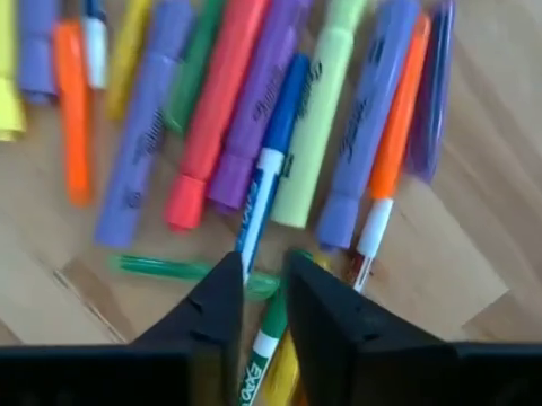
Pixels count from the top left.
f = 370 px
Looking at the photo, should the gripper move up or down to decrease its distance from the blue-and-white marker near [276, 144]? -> Up
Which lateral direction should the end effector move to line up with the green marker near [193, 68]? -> Left
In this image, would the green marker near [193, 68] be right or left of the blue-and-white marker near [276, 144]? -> Left
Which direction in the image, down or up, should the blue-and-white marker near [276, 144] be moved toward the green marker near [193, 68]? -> Up
